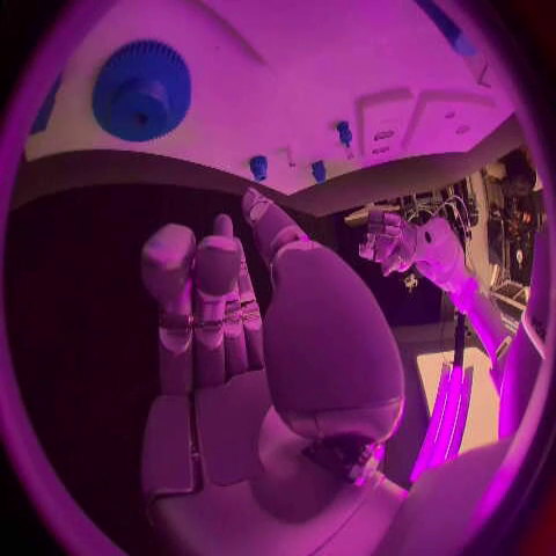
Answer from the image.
Which has more distance from the camera: the surface at (346,176) or the surface at (234,108)?
The surface at (346,176) is deeper.

Looking at this photo, what's the depth of the surface at (258,129)? Roughly is fine.
Around 12 cm.

Which is at less depth: the surface at (407,330) or the surface at (260,177)?
The surface at (260,177) is nearer the lens.

how far is it the surface at (361,129) to the surface at (234,108)
Roughly is fine.
That's roughly 13 cm.

the depth at the surface at (392,321)? Roughly is fine.
Approximately 225 cm.

What depth would a depth sensor at the camera report for the surface at (361,129)? Roughly is fine.
12 cm or so.

In the actual world, the surface at (407,330) is how far from the surface at (260,177)? Roughly is fine.
Estimated: 296 cm.

